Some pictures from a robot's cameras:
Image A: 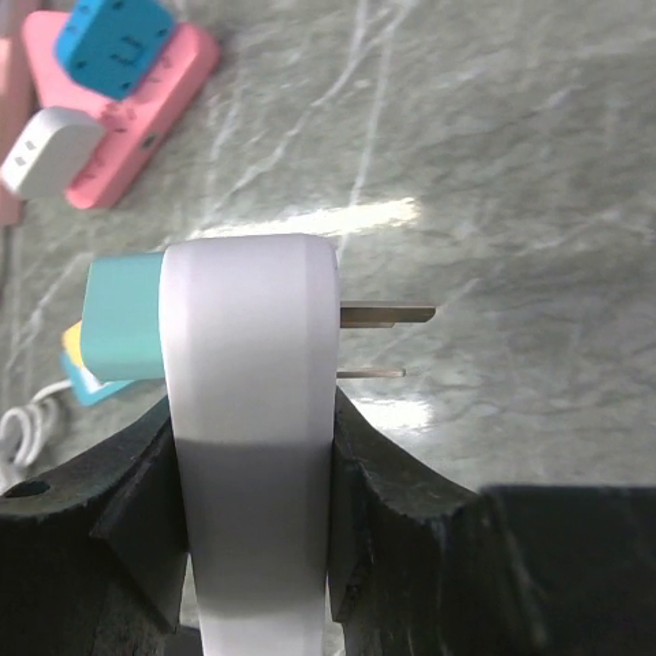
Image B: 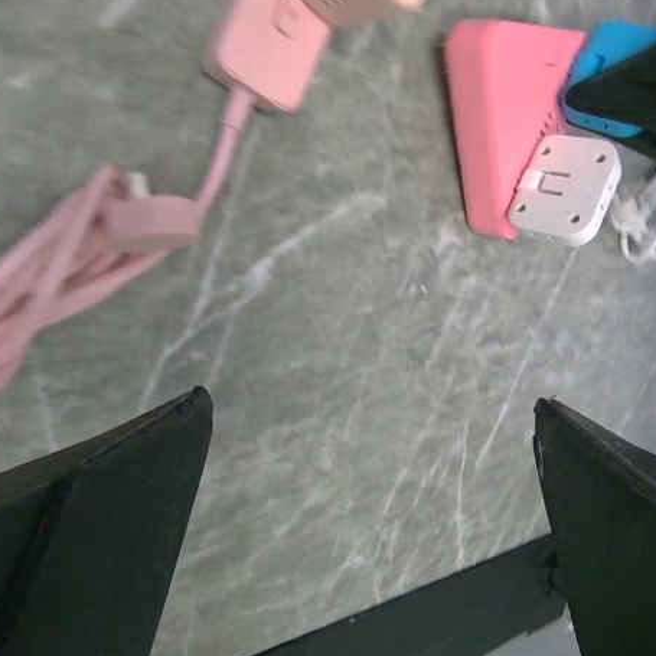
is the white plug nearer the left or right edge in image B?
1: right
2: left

1

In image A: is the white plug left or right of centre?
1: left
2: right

1

